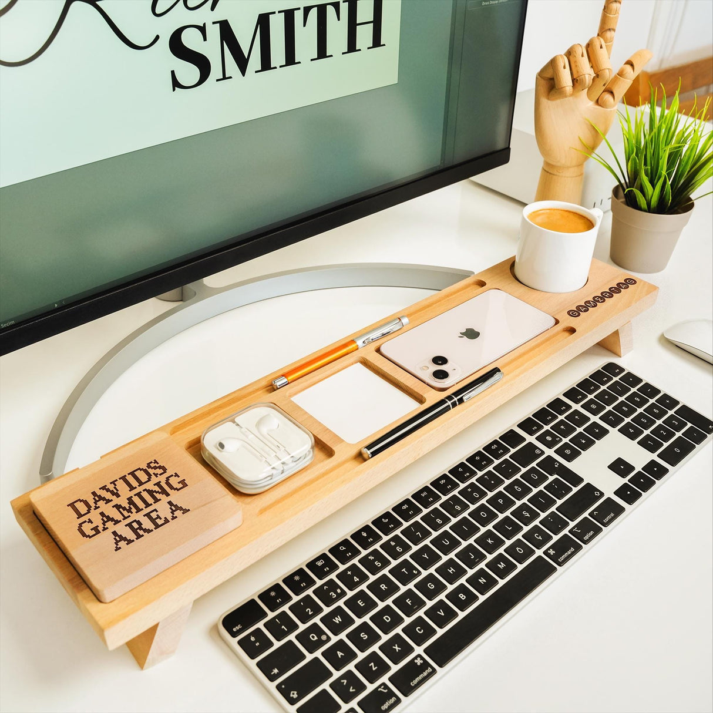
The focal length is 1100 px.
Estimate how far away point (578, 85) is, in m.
0.99
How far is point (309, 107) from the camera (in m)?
0.85
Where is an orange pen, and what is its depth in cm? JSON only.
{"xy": [339, 352], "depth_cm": 84.7}
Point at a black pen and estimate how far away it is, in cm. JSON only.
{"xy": [431, 413], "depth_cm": 79.2}
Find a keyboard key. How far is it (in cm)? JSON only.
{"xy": [487, 612], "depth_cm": 72.3}
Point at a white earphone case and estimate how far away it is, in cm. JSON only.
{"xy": [257, 447], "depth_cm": 74.2}
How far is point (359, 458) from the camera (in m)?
0.76
